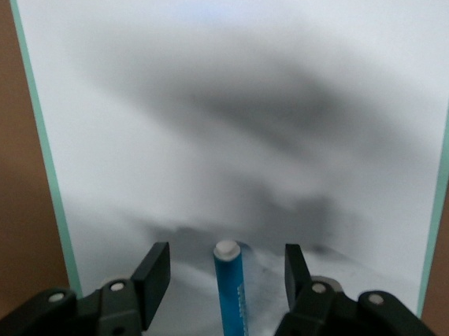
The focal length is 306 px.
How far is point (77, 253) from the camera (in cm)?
19.2
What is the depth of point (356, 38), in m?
0.141
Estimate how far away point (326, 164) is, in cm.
15.9
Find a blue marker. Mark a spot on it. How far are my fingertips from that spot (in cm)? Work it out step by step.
Where the fingertips would meet: pixel (229, 259), depth ≈ 16.4 cm
Blue marker: pixel (229, 292), depth ≈ 17.1 cm
Forward = object depth - fingertip depth = 17.1 - 16.4 = 0.7 cm
Right of the fingertips ≈ 0.0 cm
Down from the fingertips ≈ 2.2 cm
Total distance = √(forward² + right² + down²) = √(0.7² + 0.0² + 2.2²) = 2.3 cm
